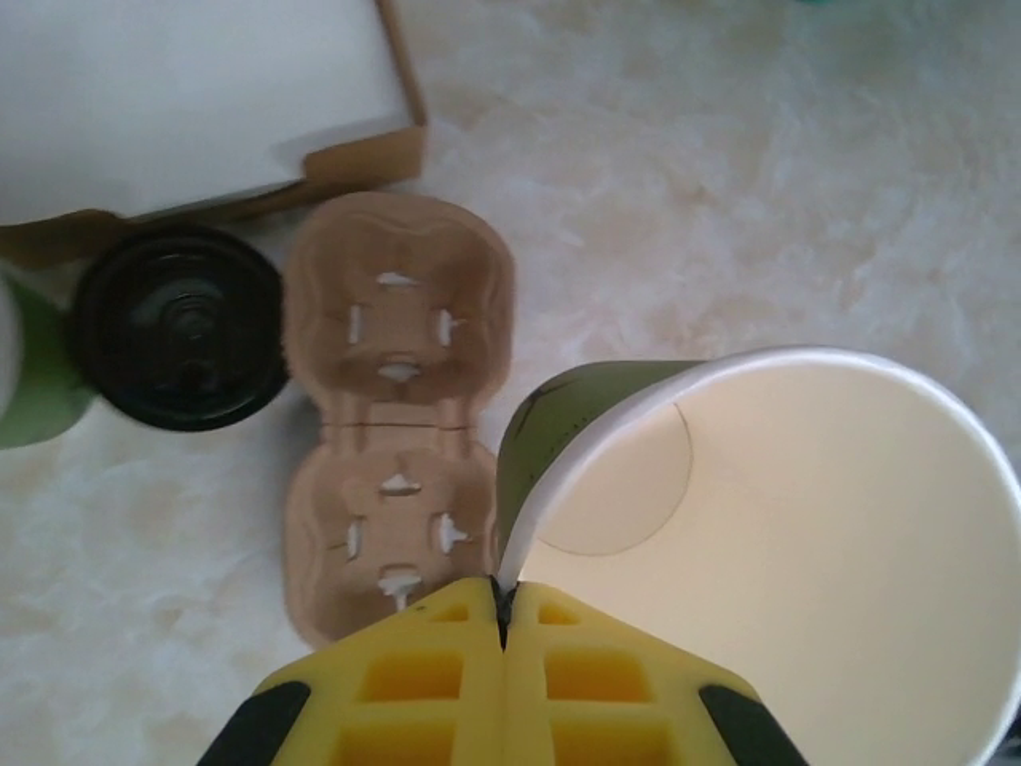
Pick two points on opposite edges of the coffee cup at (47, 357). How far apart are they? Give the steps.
Physical size ≈ 6.0 cm
Endpoints: (47, 300), (47, 439)
Size in the image = 439 - 300 = 139 px
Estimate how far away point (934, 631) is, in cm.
11.4
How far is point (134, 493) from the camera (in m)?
0.302
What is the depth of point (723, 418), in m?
0.154
